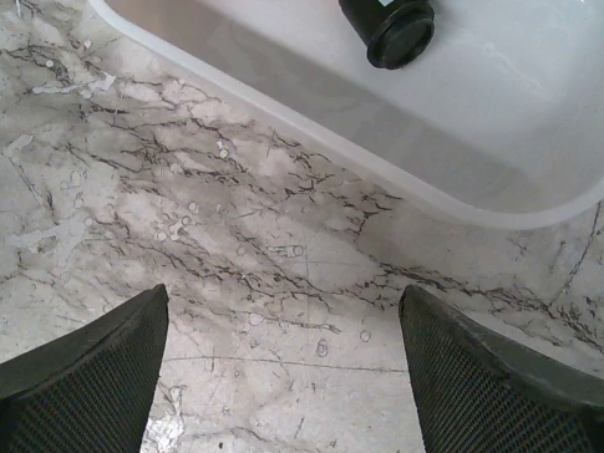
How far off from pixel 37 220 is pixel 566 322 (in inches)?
10.78

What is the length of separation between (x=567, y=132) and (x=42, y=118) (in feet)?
0.895

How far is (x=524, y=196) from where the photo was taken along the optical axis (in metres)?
0.230

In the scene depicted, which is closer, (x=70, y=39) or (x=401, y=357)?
(x=401, y=357)

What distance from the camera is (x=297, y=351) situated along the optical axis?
9.47 inches

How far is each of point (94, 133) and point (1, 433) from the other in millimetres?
227

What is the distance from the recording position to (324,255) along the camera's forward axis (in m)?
0.246

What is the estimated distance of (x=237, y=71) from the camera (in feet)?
0.853

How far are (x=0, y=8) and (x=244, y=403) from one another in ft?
0.849

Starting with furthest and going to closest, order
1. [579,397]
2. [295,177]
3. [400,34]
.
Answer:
1. [295,177]
2. [400,34]
3. [579,397]

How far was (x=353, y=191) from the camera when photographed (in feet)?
0.821

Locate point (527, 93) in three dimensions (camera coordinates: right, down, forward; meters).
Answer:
(0.114, -0.067, 0.250)

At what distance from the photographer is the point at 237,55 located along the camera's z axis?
0.261 meters

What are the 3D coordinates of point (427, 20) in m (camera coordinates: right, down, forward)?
(0.058, -0.095, 0.230)

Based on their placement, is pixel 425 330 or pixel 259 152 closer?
pixel 425 330

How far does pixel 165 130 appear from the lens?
26.0 cm

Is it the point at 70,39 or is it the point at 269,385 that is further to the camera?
the point at 70,39

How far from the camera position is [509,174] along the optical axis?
9.66 inches

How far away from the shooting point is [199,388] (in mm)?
240

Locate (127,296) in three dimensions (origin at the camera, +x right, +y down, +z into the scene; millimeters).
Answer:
(-90, 36, 248)

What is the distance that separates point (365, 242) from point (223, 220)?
0.073 m

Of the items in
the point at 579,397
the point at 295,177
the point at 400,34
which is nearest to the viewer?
the point at 579,397

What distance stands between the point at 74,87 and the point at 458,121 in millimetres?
206
